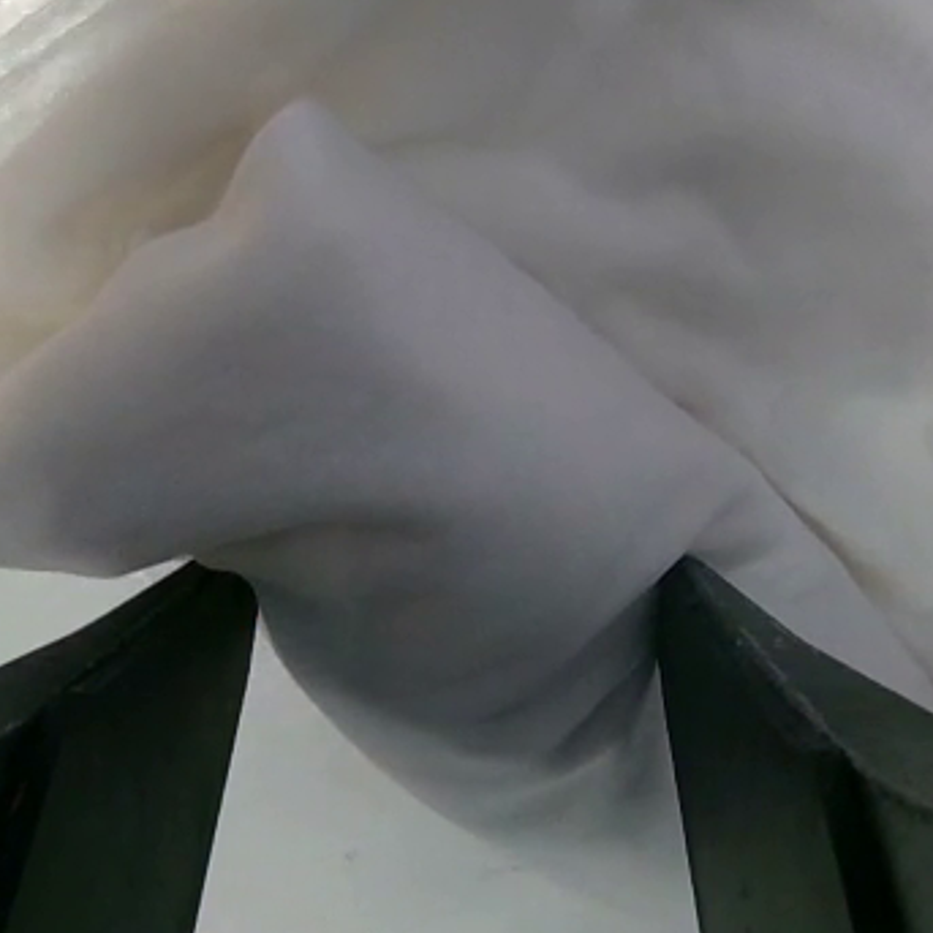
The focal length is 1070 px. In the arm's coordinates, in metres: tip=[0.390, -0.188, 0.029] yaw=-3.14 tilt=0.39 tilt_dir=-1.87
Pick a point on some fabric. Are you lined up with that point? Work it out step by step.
Fabric: at (569, 197)
Going straight down, the gripper lands at: (454, 574)
Error right in the picture ≈ 0.016 m
Error up in the picture ≈ 0.049 m
Picture right, in the arm's axes = (cos(yaw), sin(yaw)) = (cos(-3.14), sin(-3.14)) = (-1.000, -0.002)
Picture up, in the arm's axes = (-sin(yaw), cos(yaw)) = (0.002, -1.000)
Move = error right × picture right + error up × picture up = 0.016 × (-1.000, -0.002) + 0.049 × (0.002, -1.000) = (-0.016, -0.049) m
Goal = tip + move = (0.390, -0.188) + (-0.016, -0.049) = (0.374, -0.237) m
Distance to move = √((-0.016)² + (-0.049)²) = 0.052 m
Lined up (within 0.02 m)? 0.052 ≥ 0.02, so no
